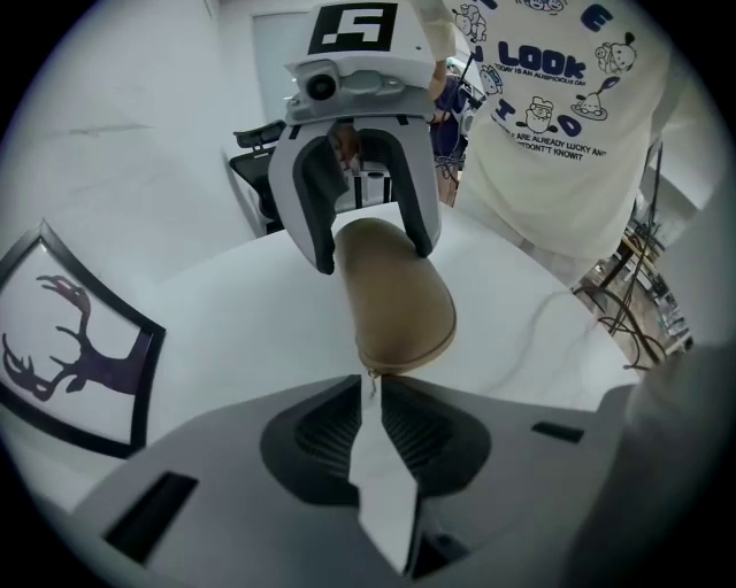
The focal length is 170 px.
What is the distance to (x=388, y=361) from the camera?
0.286ft

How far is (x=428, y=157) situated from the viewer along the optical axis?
8.4 cm

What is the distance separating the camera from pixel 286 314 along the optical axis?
0.160 meters

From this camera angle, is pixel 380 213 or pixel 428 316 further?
pixel 380 213

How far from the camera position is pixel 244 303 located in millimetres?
168

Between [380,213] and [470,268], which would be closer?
[470,268]

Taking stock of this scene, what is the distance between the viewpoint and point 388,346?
0.288ft

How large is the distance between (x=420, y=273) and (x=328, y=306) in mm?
101

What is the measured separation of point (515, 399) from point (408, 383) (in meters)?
0.100

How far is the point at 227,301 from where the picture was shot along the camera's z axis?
169mm

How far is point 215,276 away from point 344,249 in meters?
0.214

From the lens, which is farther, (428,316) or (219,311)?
(219,311)

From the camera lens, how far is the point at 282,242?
0.244 m

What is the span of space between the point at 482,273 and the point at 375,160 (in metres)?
0.178

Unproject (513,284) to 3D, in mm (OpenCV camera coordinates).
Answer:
(183, -12, 183)

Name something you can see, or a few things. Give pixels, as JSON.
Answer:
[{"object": "tan glasses case", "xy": [391, 300]}]

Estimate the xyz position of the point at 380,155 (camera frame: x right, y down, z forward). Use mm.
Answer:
(8, -101, 106)

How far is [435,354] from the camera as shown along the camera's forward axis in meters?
0.088
